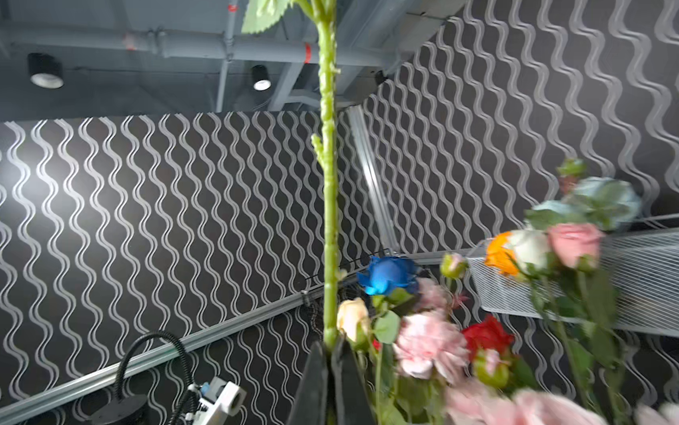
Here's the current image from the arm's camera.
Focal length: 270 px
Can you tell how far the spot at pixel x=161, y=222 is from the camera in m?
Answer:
0.663 m
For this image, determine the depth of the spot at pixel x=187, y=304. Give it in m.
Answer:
0.665 m
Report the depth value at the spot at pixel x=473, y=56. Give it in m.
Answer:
0.632 m
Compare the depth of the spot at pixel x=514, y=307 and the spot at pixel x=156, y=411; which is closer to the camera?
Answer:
The spot at pixel x=514, y=307
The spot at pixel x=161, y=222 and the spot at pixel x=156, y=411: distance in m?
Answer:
0.403 m
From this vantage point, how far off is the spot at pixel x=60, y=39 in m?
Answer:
1.642 m
